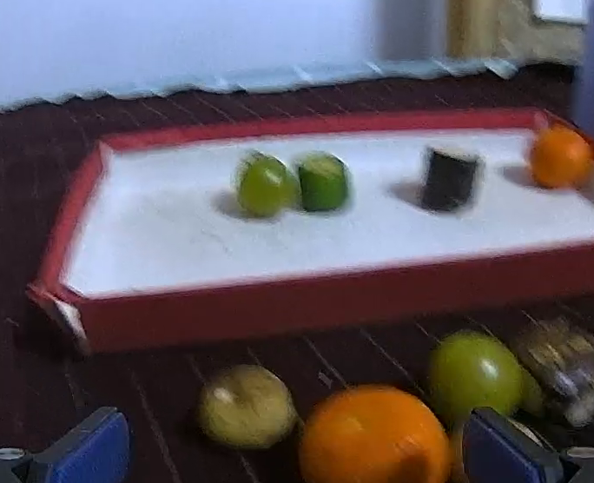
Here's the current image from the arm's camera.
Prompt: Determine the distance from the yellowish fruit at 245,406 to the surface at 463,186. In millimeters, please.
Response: 208 millimetres

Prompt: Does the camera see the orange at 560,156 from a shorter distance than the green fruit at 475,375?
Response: no

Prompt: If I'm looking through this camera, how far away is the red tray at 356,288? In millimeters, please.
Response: 259 millimetres

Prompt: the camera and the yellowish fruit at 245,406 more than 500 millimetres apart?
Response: no

